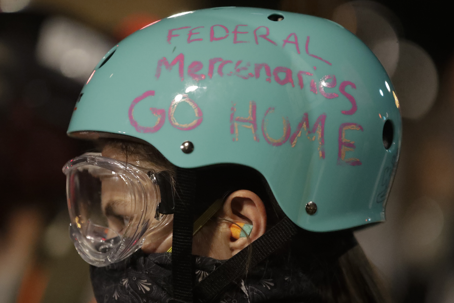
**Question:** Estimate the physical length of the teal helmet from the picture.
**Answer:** The span of the teal helmet along its longest direction is 272mm.

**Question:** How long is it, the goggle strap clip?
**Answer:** Lengthwise, the goggle strap clip comes in at around 37mm.

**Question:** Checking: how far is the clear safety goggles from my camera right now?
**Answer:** From where the picture was taken, the clear safety goggles is about 444mm away.

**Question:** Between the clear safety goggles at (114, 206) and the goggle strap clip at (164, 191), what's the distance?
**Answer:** The segment joining the clear safety goggles at (114, 206) and the goggle strap clip at (164, 191) has a length of 57mm.

